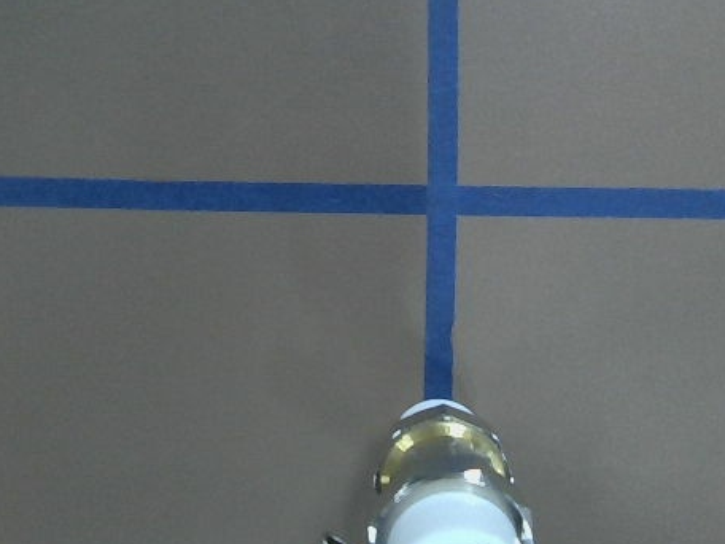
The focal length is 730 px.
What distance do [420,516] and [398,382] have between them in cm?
8.4

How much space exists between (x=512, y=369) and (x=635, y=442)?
0.05 m

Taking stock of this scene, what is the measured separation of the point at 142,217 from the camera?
0.825 feet

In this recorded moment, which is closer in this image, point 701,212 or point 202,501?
point 701,212

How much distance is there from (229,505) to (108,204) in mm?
112

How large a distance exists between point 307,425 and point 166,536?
6.5 cm

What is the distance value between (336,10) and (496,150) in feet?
0.23

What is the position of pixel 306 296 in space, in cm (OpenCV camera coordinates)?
(-1.9, 0.8, 25.1)

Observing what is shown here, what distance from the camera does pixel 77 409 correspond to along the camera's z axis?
0.857 ft

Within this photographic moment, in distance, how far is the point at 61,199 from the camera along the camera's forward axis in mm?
253

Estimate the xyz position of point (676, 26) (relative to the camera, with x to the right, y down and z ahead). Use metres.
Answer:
(0.102, -0.080, 0.231)

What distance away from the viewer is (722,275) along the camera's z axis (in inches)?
9.44

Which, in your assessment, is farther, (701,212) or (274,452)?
(274,452)

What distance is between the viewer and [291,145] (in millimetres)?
245

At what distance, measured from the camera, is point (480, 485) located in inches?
7.16

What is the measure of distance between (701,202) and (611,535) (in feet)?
0.39

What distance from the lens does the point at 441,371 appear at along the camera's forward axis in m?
0.25

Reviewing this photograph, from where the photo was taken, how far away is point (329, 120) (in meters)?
0.24

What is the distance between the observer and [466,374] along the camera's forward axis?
0.25 meters

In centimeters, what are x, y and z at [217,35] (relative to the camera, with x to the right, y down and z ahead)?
(-4.8, -7.8, 24.2)
